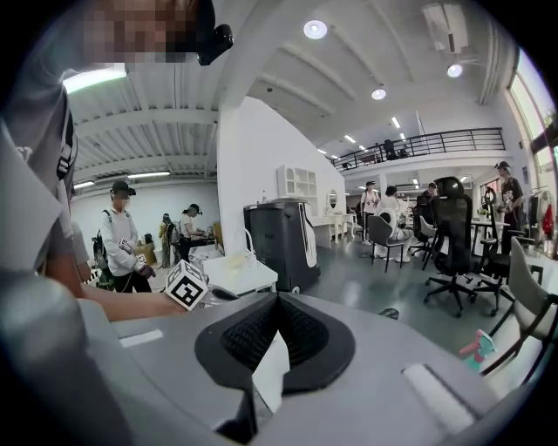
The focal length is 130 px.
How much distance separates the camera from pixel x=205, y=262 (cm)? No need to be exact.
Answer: 126 cm
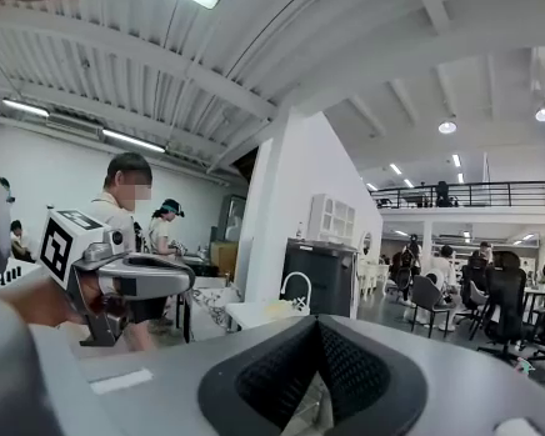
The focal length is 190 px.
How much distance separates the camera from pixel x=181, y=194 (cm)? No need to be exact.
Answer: 446 cm
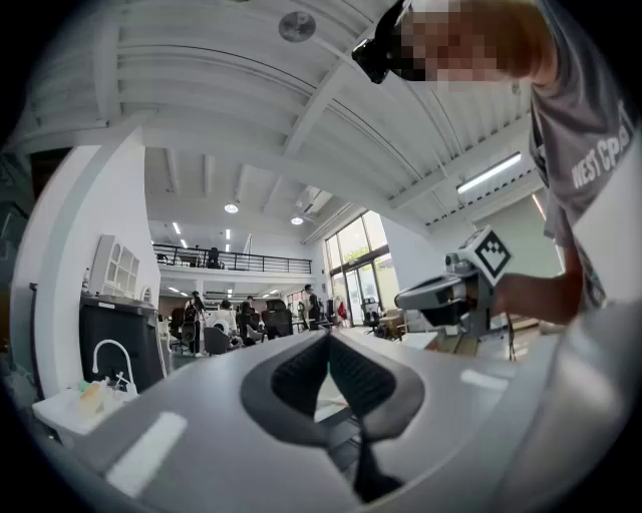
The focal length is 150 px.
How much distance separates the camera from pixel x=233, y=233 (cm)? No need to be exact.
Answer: 768 cm
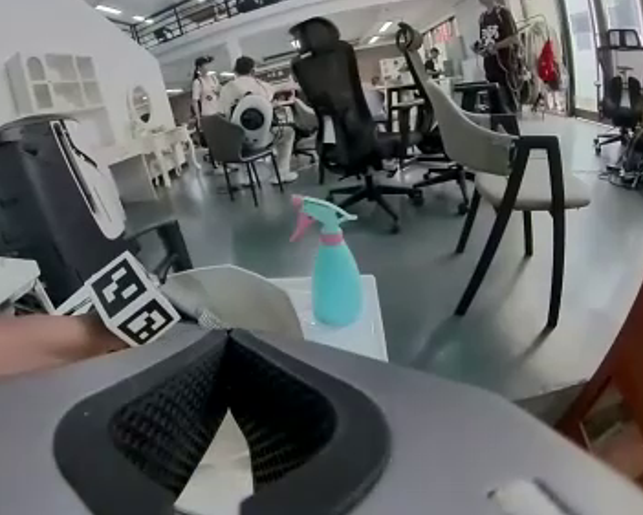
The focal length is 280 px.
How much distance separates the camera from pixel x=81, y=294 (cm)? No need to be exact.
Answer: 55 cm
